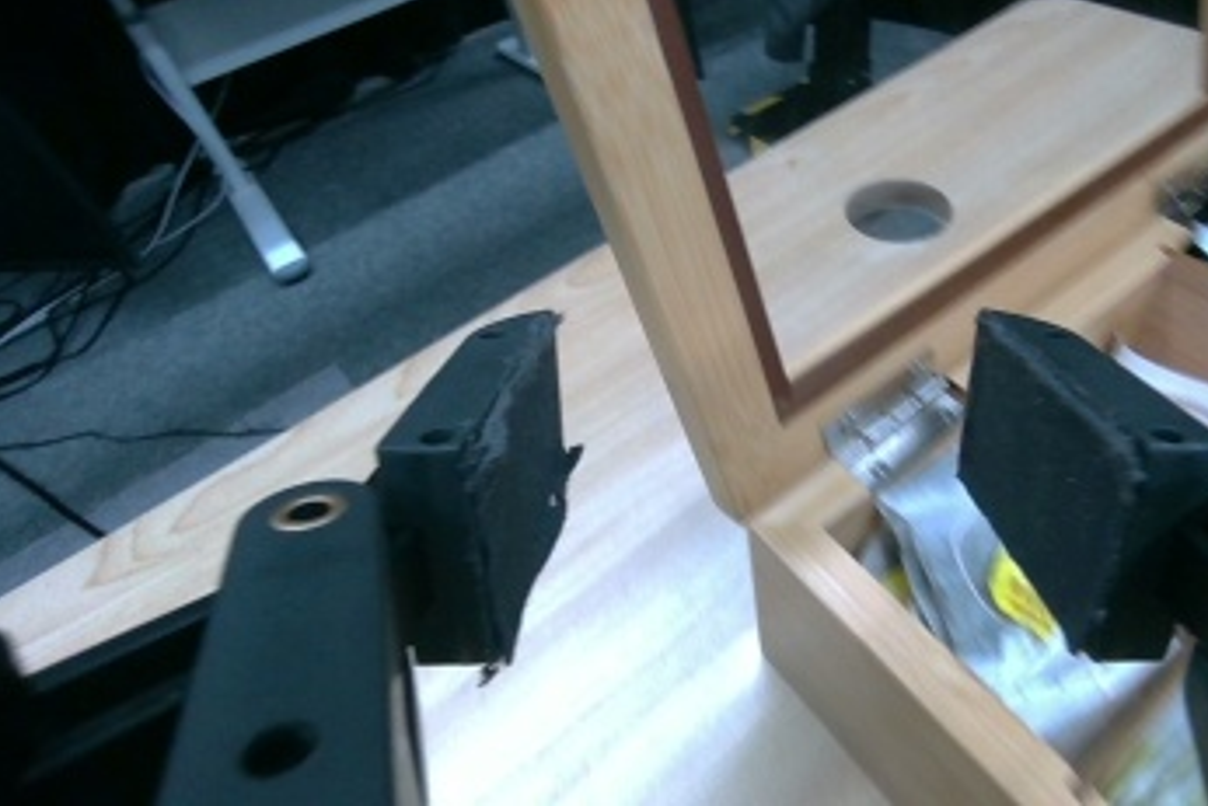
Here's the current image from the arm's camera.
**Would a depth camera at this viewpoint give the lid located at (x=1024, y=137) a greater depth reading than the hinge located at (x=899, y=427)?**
yes

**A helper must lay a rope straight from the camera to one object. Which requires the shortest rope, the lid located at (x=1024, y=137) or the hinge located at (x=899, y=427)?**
the hinge

